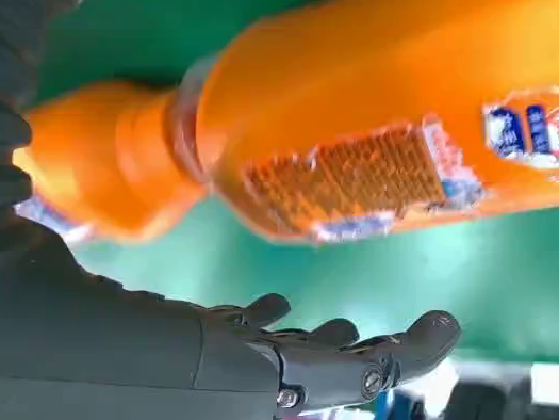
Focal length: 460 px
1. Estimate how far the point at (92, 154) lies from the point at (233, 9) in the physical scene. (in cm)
9.0
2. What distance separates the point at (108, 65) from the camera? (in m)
0.230
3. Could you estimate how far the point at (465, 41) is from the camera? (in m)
0.102
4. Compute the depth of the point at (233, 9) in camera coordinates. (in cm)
17.6
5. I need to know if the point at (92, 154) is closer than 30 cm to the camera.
yep
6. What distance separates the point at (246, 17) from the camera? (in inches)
7.0
